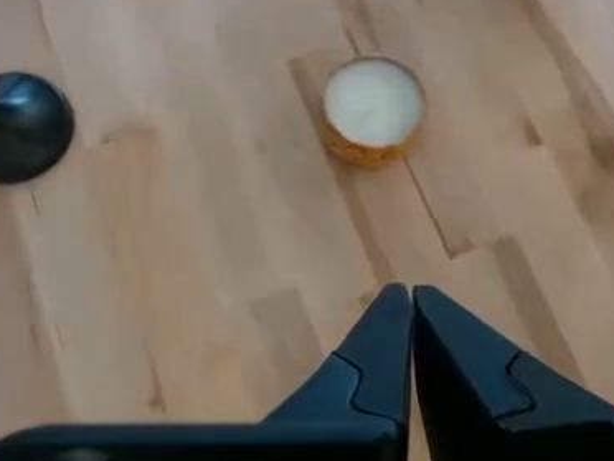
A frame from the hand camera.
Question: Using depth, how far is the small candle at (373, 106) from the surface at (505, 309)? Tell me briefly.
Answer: 0.140 metres or so.

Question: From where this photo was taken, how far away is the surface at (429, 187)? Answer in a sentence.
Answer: It's about 0.321 metres away.

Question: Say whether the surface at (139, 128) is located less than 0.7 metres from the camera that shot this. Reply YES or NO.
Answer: YES

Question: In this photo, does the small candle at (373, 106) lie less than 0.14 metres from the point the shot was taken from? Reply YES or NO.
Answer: NO

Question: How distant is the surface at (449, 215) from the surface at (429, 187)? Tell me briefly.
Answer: About 0.021 metres, straight-line.

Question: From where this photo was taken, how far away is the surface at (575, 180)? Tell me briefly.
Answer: About 0.318 metres.

